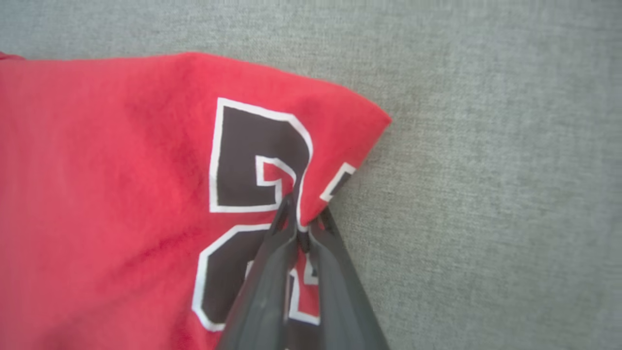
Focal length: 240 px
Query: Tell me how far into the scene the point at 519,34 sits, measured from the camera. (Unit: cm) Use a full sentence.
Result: The distance from the camera to the point at 519,34 comes out to 8.1cm.
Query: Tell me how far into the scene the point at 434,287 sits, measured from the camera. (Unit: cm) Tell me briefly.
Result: The point at 434,287 appears at a camera distance of 9.1cm.
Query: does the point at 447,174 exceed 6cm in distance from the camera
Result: Yes
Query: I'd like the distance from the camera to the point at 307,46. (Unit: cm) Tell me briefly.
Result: The camera is separated from the point at 307,46 by 9.7cm.
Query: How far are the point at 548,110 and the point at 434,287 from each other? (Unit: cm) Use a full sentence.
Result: Between the point at 548,110 and the point at 434,287, the distance is 7.5cm.
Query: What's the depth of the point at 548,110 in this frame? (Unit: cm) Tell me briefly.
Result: From the lens, the point at 548,110 is about 7.9cm away.
